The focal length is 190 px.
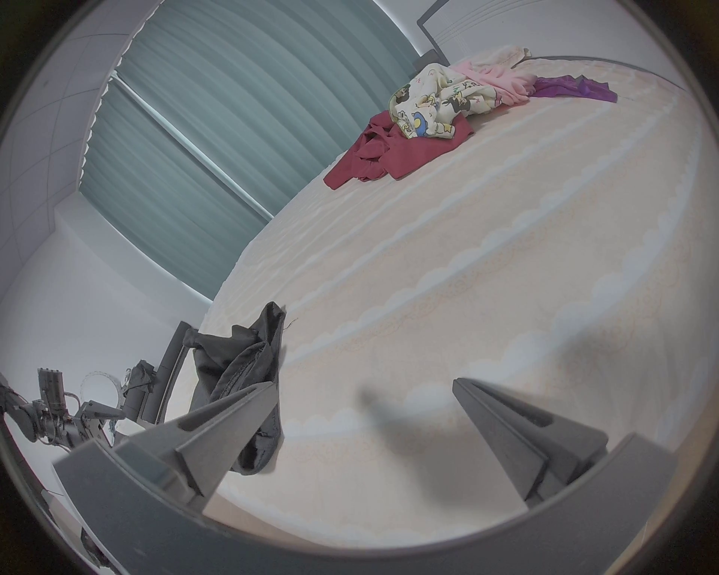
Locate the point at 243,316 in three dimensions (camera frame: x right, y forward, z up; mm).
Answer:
(-260, 396, -63)

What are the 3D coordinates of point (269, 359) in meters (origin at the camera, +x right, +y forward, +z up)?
(-0.098, 0.195, -0.079)

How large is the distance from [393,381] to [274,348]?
6.38 inches

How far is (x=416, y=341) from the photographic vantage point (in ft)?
0.388

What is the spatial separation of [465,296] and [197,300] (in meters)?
2.851

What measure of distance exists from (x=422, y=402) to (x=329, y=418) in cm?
7.0

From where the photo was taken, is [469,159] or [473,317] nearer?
[473,317]

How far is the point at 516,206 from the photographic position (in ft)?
0.388

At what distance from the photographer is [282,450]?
126mm

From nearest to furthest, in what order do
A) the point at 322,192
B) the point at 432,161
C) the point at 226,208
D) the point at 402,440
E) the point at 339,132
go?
the point at 402,440 < the point at 432,161 < the point at 322,192 < the point at 339,132 < the point at 226,208

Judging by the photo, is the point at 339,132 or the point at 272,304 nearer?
the point at 272,304

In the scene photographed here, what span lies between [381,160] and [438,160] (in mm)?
86

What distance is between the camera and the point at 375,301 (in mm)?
165

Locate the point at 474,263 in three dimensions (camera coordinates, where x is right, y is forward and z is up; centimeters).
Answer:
(8.0, 12.1, 1.7)

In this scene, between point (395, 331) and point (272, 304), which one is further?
point (272, 304)

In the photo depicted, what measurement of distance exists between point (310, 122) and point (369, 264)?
1.565 m

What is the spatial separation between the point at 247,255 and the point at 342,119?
1.182 m

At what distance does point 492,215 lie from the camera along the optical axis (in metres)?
0.130

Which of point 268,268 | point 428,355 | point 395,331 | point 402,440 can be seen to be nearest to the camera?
point 402,440

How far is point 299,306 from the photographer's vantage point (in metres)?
0.248

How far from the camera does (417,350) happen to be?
114 mm

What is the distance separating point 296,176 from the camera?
4.613 feet

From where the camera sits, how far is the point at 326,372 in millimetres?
152
